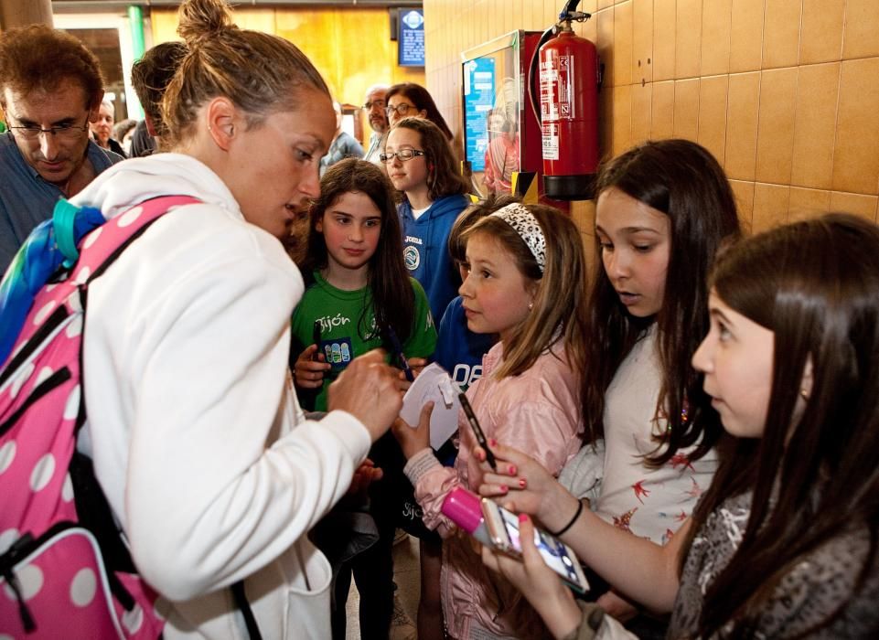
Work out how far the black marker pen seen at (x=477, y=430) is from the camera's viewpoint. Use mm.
1258 millimetres
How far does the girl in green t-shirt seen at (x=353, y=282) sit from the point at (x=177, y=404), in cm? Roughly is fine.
97 centimetres
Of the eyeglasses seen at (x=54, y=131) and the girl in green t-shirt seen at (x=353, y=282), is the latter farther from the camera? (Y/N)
Y
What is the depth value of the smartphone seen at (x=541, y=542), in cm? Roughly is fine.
115 centimetres
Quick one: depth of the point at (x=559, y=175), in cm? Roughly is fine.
219 centimetres
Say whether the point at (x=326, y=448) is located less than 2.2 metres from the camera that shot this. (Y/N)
Y
